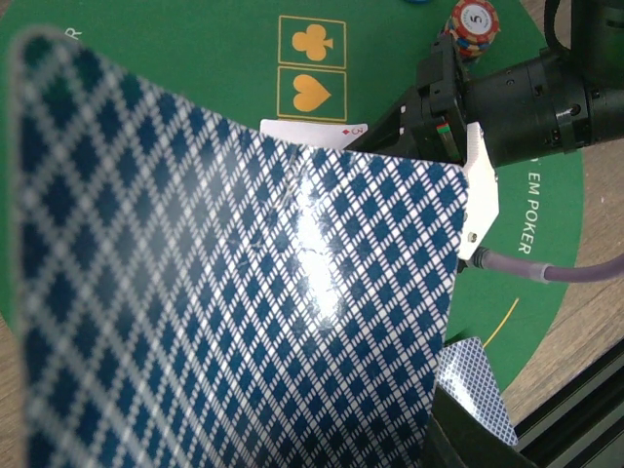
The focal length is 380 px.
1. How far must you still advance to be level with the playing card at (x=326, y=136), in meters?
0.236 meters
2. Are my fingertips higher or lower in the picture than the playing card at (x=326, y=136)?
lower
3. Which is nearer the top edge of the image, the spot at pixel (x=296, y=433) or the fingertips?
the fingertips
